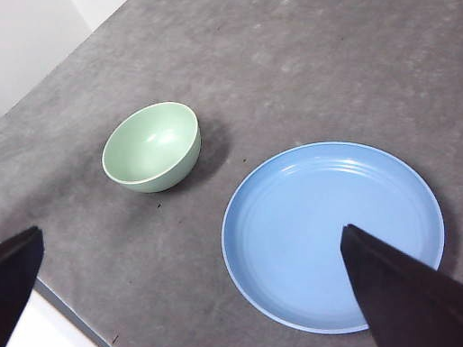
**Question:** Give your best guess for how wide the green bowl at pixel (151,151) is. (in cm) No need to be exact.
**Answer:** roughly 13 centimeters

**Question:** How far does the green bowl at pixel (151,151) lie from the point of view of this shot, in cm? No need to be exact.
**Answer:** roughly 57 centimeters

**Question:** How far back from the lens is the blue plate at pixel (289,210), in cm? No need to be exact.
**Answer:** roughly 43 centimeters

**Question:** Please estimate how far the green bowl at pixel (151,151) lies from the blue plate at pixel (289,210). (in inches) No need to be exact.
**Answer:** roughly 9 inches

